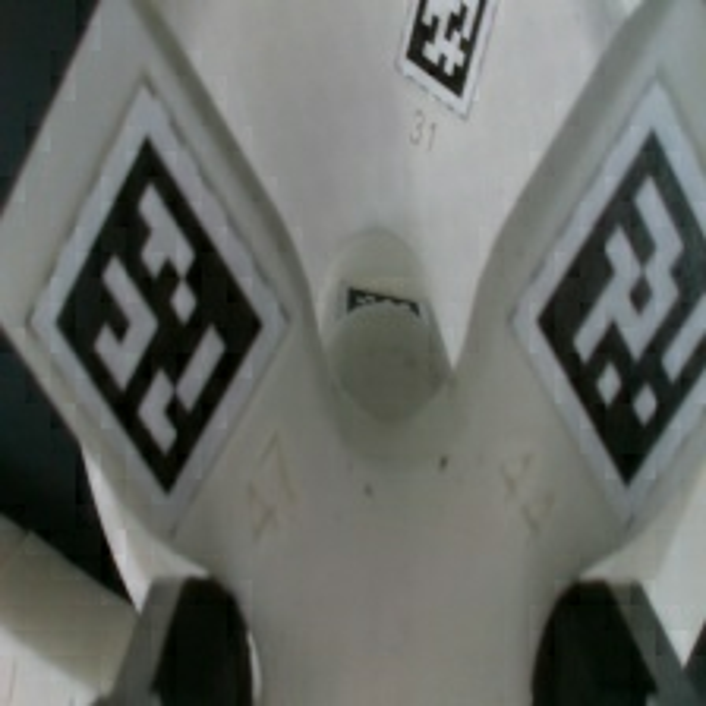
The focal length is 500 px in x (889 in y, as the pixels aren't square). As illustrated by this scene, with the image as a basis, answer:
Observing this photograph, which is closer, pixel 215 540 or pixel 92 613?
pixel 215 540

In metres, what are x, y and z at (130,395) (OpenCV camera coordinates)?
(-0.028, 0.003, 0.063)

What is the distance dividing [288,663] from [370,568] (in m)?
0.01

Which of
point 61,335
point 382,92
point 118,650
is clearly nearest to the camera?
point 61,335

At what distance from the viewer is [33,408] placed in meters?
0.19

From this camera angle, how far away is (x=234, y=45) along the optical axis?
0.16 m

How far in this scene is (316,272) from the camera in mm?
176

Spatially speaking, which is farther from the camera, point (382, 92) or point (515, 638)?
point (382, 92)

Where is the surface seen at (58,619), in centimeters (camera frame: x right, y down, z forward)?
(-11.3, 5.7, 18.8)

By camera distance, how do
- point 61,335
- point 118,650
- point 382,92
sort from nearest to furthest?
1. point 61,335
2. point 382,92
3. point 118,650

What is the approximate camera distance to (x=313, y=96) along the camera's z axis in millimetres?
166

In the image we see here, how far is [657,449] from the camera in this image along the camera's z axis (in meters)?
0.06

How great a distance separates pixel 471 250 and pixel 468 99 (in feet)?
0.10

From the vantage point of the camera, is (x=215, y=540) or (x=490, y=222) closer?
(x=215, y=540)

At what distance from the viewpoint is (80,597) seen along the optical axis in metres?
0.20

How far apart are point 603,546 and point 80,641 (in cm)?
18.7

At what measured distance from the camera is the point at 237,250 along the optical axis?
0.197ft

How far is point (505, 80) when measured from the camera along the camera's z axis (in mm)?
165

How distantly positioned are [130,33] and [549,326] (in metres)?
0.05

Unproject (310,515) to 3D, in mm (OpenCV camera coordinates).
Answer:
(-7, 13, 69)

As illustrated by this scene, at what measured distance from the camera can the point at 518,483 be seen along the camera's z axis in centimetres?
6.7

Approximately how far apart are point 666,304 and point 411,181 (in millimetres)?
116
